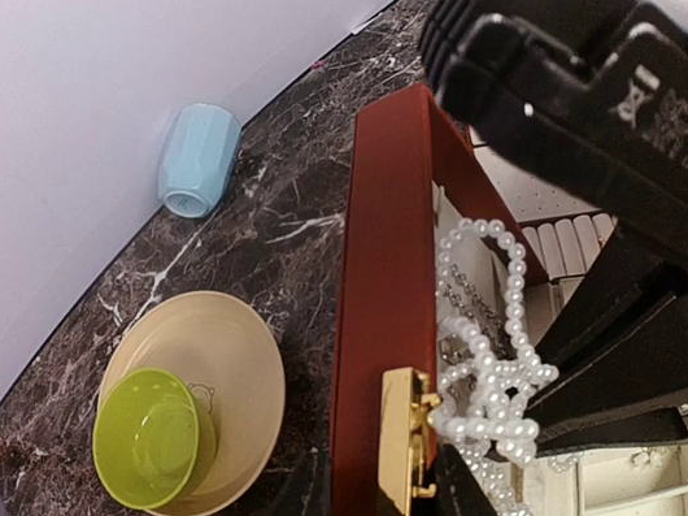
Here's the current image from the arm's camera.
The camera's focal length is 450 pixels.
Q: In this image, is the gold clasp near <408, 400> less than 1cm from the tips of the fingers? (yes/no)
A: no
